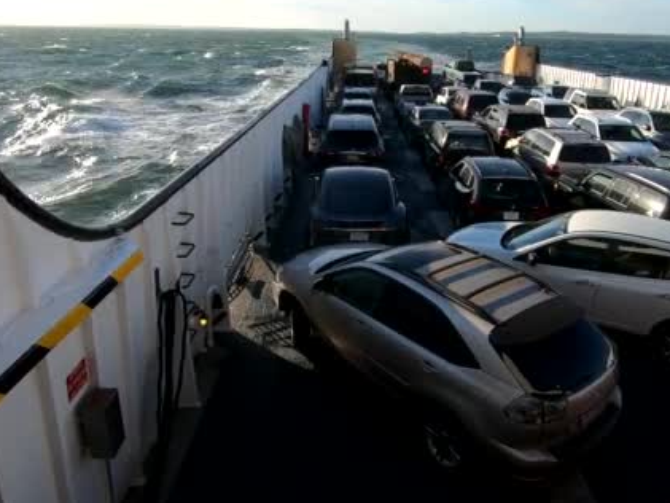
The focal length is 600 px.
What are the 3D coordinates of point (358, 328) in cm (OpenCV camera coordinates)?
(23, 73, 570)

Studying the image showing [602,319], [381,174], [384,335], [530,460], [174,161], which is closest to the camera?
[530,460]

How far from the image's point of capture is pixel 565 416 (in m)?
4.40

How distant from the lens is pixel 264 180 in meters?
11.2

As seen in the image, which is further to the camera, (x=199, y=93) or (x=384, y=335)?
(x=199, y=93)

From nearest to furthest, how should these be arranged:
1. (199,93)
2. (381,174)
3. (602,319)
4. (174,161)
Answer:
(602,319)
(381,174)
(174,161)
(199,93)

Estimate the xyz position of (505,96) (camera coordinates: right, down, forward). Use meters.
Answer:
(7.01, -6.38, 24.25)

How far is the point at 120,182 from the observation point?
779 inches

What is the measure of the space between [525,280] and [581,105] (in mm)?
19636

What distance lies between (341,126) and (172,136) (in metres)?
16.5

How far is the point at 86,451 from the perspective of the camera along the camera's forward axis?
402cm

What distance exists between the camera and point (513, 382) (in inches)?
172

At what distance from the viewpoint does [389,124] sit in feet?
82.8

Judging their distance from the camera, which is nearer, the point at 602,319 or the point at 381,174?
the point at 602,319

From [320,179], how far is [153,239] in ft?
17.9

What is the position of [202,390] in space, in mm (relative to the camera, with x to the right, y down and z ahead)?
(-1338, 1419, 6210)

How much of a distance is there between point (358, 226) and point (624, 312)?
3798 mm

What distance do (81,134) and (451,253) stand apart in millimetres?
26207

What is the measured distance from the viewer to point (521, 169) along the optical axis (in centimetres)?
1044

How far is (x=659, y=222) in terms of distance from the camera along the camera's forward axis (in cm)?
699

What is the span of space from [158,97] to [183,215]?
40873mm

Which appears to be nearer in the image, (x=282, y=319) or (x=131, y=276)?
(x=131, y=276)

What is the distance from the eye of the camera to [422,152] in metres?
18.3
